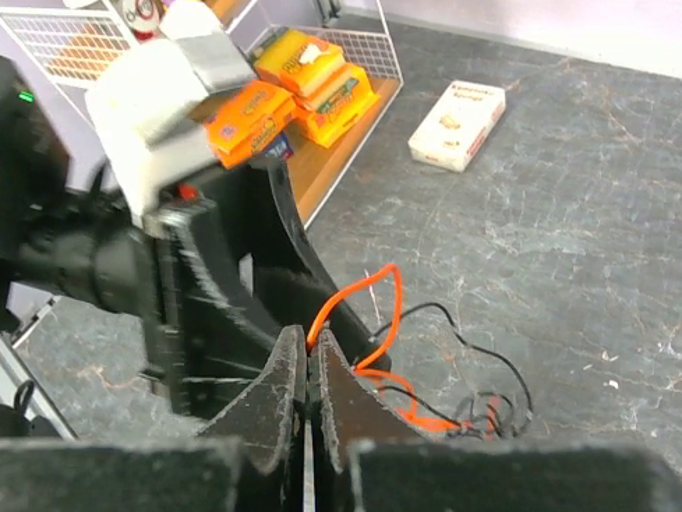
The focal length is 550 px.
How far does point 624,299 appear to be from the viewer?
486 millimetres

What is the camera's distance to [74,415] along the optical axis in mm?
591

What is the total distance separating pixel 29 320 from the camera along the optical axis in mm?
704

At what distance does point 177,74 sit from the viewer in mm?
197

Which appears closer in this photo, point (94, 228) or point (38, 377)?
point (94, 228)

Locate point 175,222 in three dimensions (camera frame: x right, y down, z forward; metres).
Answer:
(-0.062, -0.012, 0.201)

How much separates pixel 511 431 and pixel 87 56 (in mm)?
515

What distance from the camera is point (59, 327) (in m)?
0.679

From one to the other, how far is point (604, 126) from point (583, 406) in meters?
0.316

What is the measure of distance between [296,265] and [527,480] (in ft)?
0.769

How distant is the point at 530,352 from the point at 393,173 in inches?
10.59

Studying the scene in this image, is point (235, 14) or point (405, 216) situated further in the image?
point (405, 216)

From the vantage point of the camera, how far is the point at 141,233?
0.700 feet

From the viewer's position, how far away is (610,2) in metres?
0.629

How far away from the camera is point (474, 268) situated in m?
0.548

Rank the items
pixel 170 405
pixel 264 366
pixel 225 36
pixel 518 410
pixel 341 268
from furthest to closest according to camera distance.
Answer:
pixel 341 268 > pixel 518 410 > pixel 170 405 > pixel 225 36 > pixel 264 366

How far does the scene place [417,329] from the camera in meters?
0.528

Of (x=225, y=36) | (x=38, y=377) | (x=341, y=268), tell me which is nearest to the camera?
(x=225, y=36)

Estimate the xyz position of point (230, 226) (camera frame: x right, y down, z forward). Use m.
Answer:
(-0.051, -0.013, 0.249)

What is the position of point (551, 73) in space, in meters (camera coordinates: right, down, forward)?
(0.251, -0.218, 0.669)

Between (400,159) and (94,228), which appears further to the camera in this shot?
(400,159)

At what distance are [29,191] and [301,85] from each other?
0.458 meters

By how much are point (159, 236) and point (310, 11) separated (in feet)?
2.614
